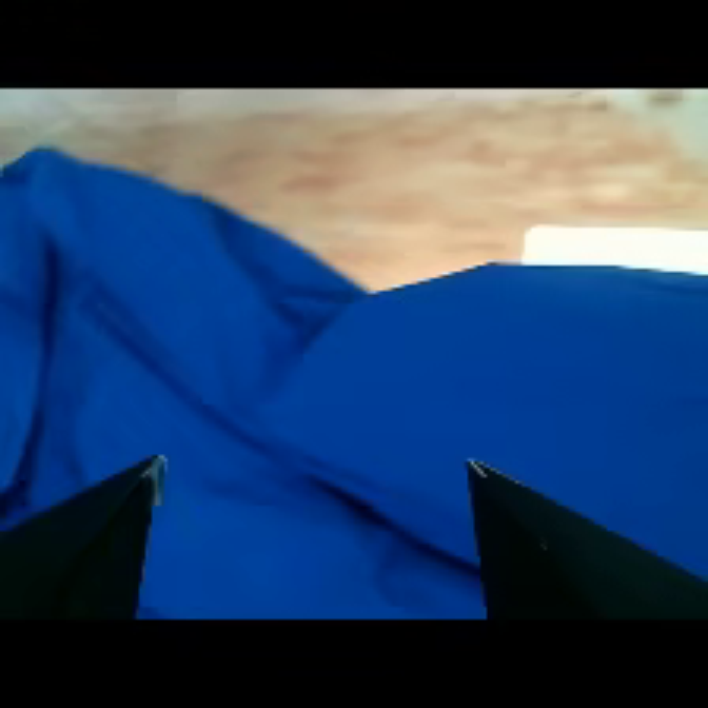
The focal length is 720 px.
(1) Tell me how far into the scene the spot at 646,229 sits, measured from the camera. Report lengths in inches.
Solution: 17.0in, roughly.
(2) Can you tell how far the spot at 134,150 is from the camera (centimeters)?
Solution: Approximately 58.1cm.
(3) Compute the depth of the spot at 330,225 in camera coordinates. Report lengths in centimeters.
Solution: The camera is 50.0cm from the spot at 330,225.
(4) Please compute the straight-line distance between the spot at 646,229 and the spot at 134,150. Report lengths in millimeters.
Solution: Roughly 383mm.
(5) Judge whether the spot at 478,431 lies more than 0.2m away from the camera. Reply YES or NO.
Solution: YES
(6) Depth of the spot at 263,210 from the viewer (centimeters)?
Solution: Its depth is about 52.2cm.
